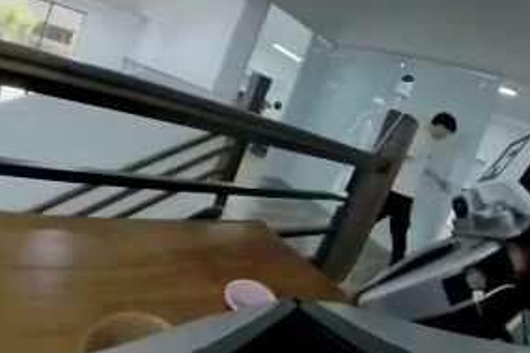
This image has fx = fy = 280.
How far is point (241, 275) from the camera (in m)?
0.531
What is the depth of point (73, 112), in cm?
155.2
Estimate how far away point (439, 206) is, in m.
2.945
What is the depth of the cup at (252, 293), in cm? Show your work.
Real size ~ 6.4 cm
Opposite edges: (224, 297), (269, 291)
Size in pixels = sqrt((269 - 224)**2 + (297 - 291)**2) = 45 px
Distance from the camera = focal length * real size / size in pixels = 280 * 6.4 / 45 = 39.8 cm
